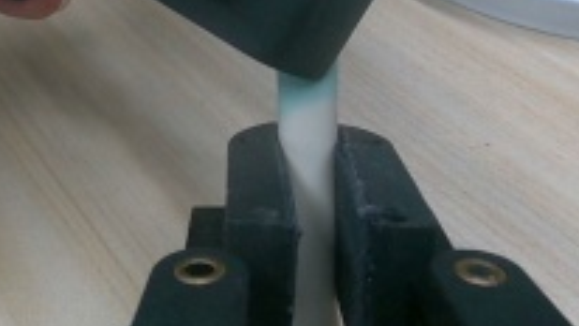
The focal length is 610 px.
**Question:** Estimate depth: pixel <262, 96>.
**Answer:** 0.164 metres

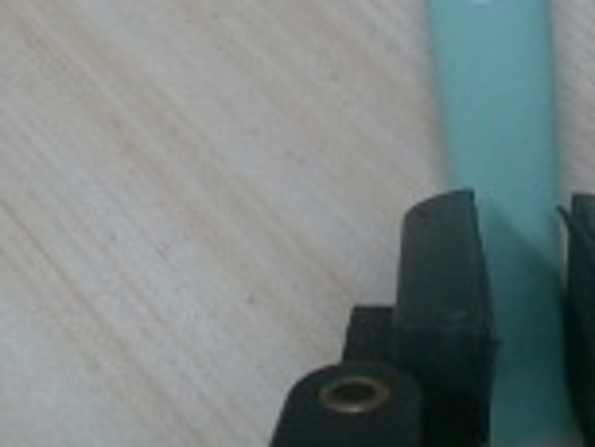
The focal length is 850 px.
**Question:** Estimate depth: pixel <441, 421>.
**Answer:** 0.073 metres

